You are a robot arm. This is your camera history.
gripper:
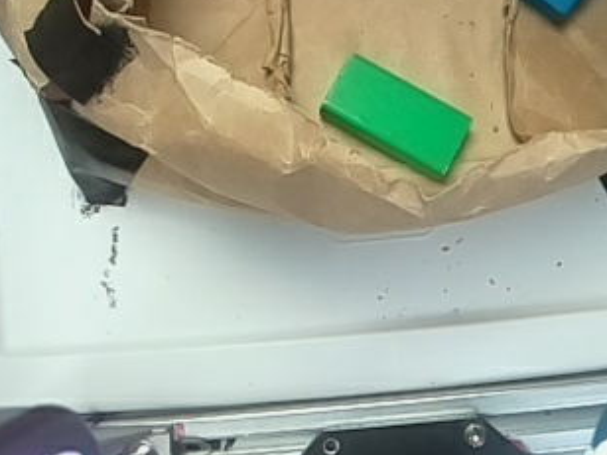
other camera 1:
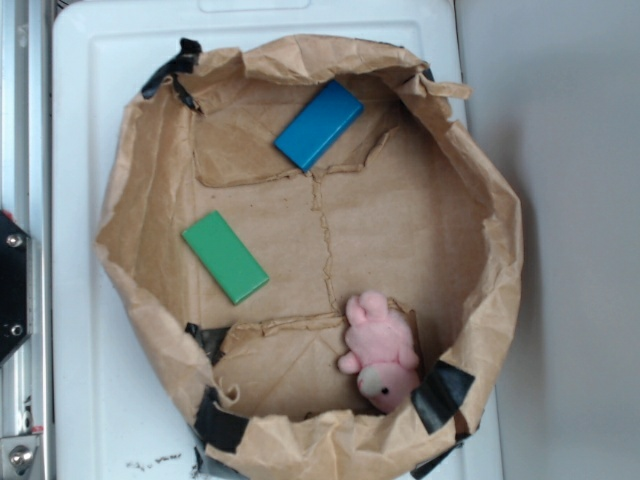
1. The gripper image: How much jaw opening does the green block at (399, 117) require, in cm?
around 3.3 centimetres
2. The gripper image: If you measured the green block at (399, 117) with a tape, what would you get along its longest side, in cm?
around 6.2 centimetres
